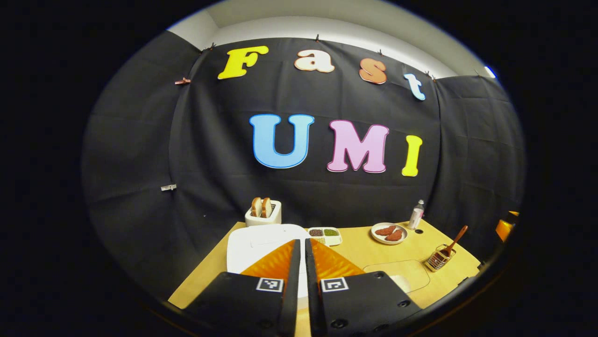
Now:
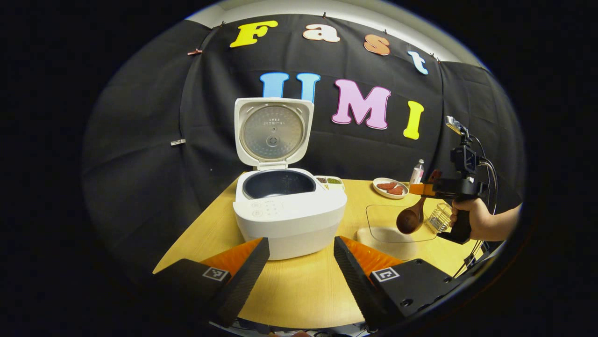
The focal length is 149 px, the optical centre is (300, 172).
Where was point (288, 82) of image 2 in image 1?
[280, 126]
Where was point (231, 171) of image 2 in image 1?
[224, 219]
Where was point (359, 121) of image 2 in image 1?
[355, 168]
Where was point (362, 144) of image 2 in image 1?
[360, 190]
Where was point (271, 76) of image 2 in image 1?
[261, 118]
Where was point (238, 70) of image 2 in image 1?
[227, 109]
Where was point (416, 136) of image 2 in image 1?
[414, 173]
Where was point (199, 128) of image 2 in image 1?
[189, 173]
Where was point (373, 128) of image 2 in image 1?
[371, 173]
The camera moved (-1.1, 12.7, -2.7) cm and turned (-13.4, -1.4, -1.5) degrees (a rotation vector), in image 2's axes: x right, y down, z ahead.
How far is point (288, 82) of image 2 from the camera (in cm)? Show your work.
Match in image 1: (280, 126)
Lens distortion: too large to triangulate
Depth by eye: about 67.3 cm
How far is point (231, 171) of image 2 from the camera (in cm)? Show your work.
Match in image 1: (224, 219)
Lens distortion: too large to triangulate
Depth by eye: about 86.2 cm
